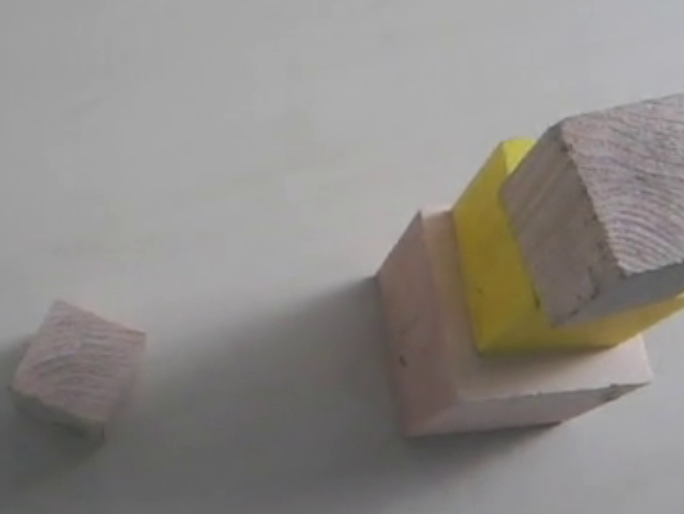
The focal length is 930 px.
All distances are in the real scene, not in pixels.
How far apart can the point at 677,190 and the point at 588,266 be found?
0.108ft

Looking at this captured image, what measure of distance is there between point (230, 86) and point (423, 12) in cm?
11.8

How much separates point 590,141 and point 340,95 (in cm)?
22.5

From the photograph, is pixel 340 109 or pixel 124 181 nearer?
pixel 124 181

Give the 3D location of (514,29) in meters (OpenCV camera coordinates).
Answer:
(0.095, -0.125, 0.510)

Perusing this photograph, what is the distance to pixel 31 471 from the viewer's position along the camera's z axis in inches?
14.96

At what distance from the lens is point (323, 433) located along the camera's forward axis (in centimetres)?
40.9

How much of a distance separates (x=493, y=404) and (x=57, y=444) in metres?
0.177

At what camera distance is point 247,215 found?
43.9 centimetres

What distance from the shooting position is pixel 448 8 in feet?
1.661

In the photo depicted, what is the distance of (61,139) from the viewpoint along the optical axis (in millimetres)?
434

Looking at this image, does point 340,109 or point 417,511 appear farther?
point 340,109

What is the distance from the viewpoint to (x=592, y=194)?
0.851 feet

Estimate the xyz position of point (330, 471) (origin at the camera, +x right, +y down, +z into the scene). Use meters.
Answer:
(-0.005, 0.092, 0.404)

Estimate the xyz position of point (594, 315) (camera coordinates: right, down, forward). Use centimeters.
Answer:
(7.8, 1.8, 29.1)

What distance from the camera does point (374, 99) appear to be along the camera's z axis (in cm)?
47.6

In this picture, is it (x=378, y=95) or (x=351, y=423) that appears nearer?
(x=351, y=423)

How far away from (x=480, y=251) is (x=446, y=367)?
49 mm

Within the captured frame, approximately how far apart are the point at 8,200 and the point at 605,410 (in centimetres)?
29.0

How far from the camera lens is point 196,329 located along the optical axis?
1.360 ft

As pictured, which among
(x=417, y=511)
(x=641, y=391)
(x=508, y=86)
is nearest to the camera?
(x=417, y=511)

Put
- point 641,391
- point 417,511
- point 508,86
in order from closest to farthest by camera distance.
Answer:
1. point 417,511
2. point 641,391
3. point 508,86

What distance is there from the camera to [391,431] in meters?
0.416
